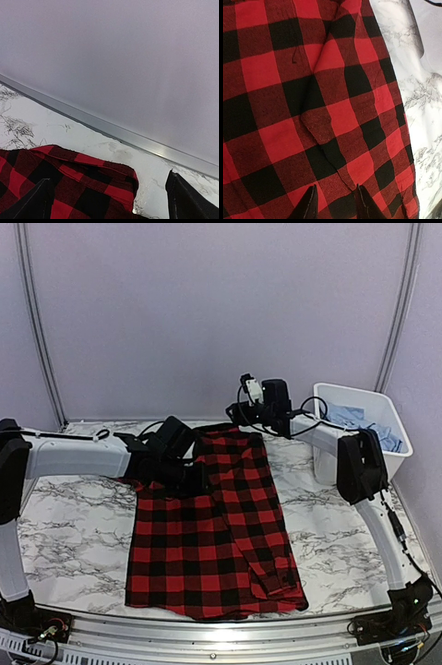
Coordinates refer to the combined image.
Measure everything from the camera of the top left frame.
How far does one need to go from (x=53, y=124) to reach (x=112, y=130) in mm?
110

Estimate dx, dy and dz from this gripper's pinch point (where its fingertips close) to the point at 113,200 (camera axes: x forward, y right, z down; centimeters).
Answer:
(7.5, 0.7, 5.9)

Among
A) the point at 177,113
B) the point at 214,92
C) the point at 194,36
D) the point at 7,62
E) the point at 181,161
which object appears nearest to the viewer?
the point at 194,36

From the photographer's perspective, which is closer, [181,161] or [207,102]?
[207,102]

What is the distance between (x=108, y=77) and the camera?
20.4 cm

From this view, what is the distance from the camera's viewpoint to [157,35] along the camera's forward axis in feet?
0.426

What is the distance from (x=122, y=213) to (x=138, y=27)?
0.659 feet

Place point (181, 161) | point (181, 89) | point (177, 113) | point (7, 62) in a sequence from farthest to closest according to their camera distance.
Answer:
1. point (7, 62)
2. point (181, 161)
3. point (177, 113)
4. point (181, 89)

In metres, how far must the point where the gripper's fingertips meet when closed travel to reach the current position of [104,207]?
0.097

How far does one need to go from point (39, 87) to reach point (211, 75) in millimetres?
343

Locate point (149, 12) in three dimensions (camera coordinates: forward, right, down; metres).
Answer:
(0.118, 0.036, -0.085)

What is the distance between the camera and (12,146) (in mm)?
248

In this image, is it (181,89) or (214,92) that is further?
(181,89)

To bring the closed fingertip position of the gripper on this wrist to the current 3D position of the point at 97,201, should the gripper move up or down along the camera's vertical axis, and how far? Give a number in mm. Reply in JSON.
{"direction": "down", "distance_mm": 62}

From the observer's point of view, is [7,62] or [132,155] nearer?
[132,155]

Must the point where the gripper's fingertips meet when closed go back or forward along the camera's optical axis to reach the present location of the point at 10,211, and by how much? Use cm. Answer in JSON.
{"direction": "back", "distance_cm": 4.0}

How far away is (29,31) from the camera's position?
21.9cm

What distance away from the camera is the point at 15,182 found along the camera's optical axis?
0.178 meters

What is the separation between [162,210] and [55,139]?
0.199 meters

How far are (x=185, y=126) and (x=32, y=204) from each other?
0.187m

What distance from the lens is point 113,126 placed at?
0.274m

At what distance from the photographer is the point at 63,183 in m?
0.191

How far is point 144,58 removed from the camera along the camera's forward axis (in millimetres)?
156

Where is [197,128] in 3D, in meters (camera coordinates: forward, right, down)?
(0.178, 0.113, 0.025)

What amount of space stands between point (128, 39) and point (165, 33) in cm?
3.9

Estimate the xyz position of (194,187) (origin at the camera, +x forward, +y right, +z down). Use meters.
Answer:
(0.179, 0.119, 0.109)

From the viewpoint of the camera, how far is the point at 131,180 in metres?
0.181
